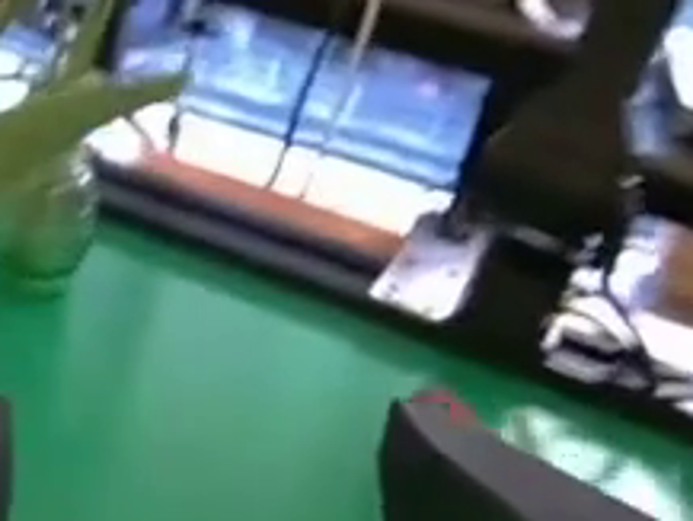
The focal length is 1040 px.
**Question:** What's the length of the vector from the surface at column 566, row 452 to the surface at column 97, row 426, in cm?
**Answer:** Just about 27.2cm.

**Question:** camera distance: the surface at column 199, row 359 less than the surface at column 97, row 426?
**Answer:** no

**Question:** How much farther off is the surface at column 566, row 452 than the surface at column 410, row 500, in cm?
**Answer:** It's 52.8cm farther away.

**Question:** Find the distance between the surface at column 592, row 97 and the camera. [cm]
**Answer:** Depth: 63.8cm.

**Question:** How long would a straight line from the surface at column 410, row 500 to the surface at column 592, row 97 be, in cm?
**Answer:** Just about 56.6cm.

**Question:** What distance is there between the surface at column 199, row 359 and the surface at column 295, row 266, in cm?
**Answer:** About 14.2cm, straight-line.

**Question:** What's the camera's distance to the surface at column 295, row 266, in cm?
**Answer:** About 72.2cm from the camera.

